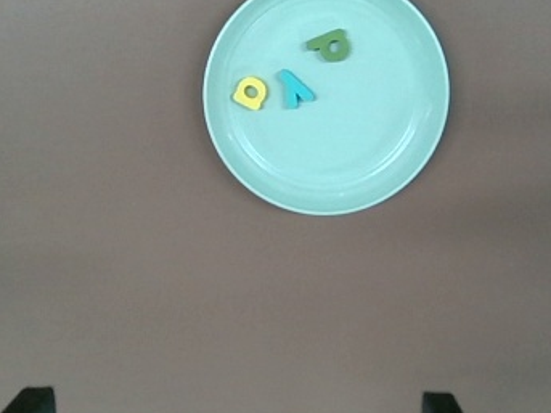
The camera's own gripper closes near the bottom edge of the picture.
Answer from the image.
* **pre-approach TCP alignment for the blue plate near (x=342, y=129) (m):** 0.06 right, 0.06 up
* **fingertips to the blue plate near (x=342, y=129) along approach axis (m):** 0.38
